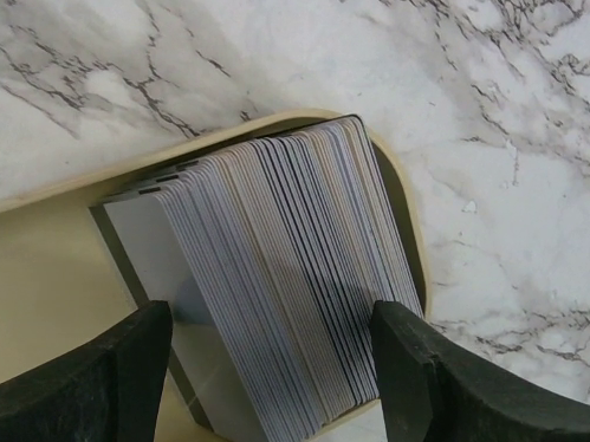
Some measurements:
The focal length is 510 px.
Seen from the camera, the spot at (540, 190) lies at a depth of ten inches.
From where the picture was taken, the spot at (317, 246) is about six inches away.
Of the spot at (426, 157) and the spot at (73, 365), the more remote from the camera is the spot at (426, 157).
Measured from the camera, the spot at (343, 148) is six inches away.
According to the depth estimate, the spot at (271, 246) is five inches from the camera.
